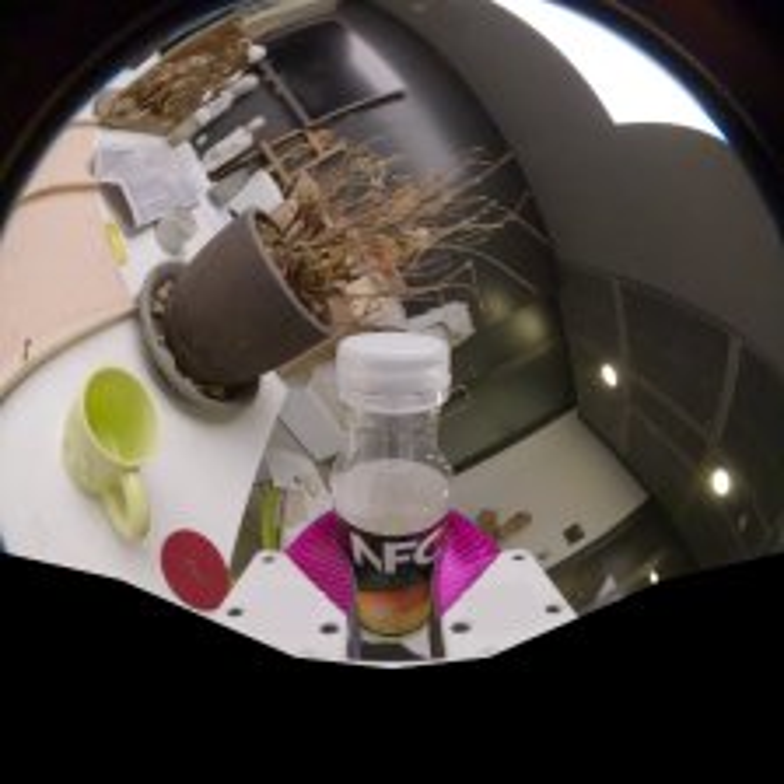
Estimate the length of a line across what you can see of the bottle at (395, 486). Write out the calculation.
True size ≈ 3.9 cm
Edges: (334, 486), (449, 486)
Size in the image = 449 − 334 = 115 px
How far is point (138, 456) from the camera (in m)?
0.16
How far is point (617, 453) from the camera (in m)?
2.92
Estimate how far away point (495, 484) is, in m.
3.54
